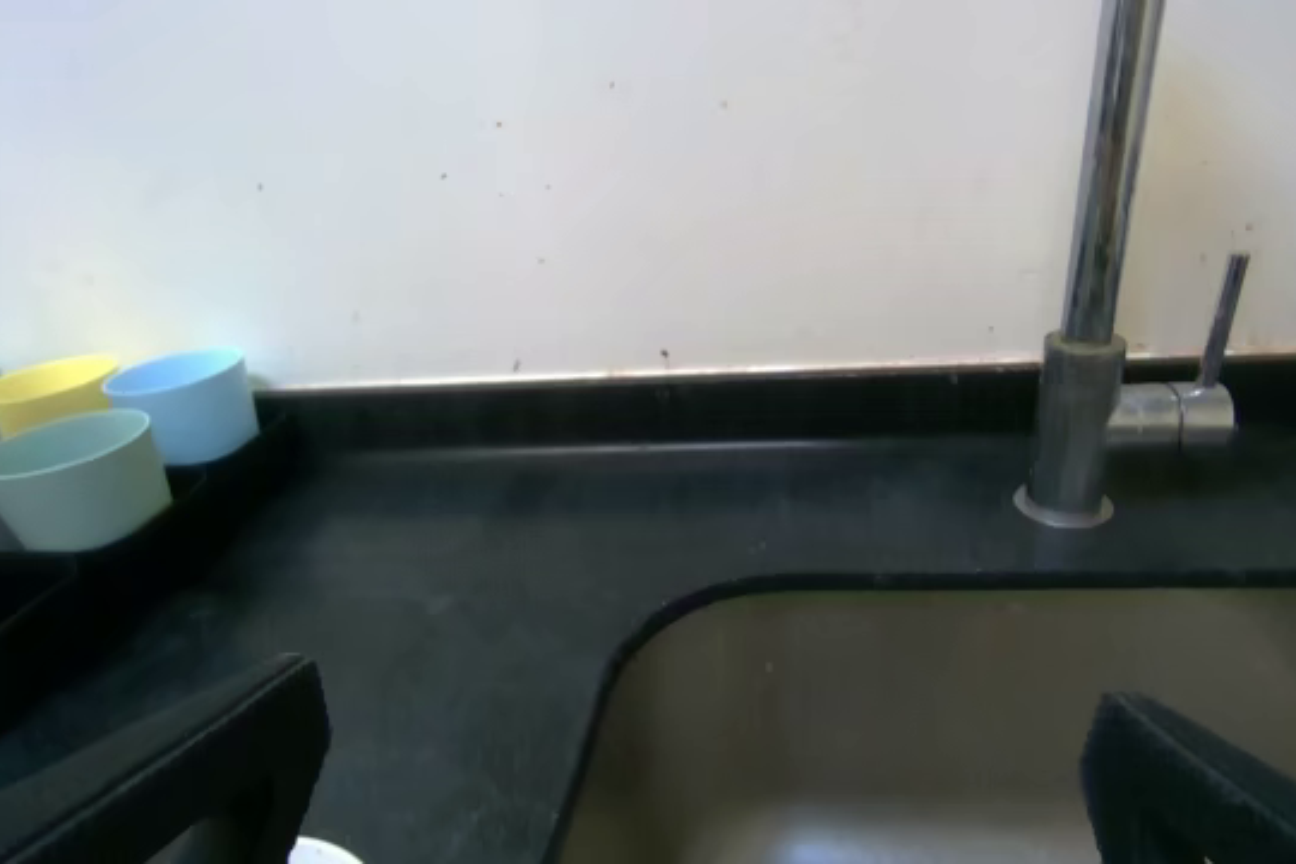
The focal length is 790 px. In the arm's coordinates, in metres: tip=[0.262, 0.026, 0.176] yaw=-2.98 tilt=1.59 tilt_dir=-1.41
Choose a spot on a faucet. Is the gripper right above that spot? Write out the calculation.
Faucet: at (1102, 265)
Spot straight below the gripper: below the image
Gap right in the image ≈ 0.171 m
Gap up in the image ≈ 0.277 m
Image right, in the arm's axes = (cos(yaw), sin(yaw)) = (cos(-2.98), sin(-2.98)) = (-0.987, -0.161)
Image up, in the arm's axes = (-sin(yaw), cos(yaw)) = (0.161, -0.987)
Move = gap right × image right + gap up × image up = 0.171 × (-0.987, -0.161) + 0.277 × (0.161, -0.987) = (-0.124, -0.301) m
New position = tip + move = (0.262, 0.026) + (-0.124, -0.301) = (0.138, -0.275) m
Distance to move = √((-0.124)² + (-0.301)²) = 0.326 m
Lined up (within 0.02 m)? 0.326 ≥ 0.02, so no
